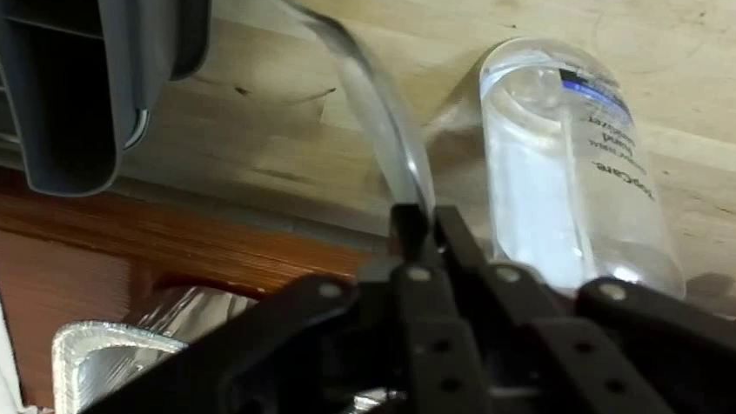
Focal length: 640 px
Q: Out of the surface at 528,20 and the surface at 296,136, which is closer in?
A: The surface at 528,20
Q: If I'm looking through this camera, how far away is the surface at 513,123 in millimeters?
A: Approximately 427 millimetres
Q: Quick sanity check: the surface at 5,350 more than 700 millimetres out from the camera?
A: Nope
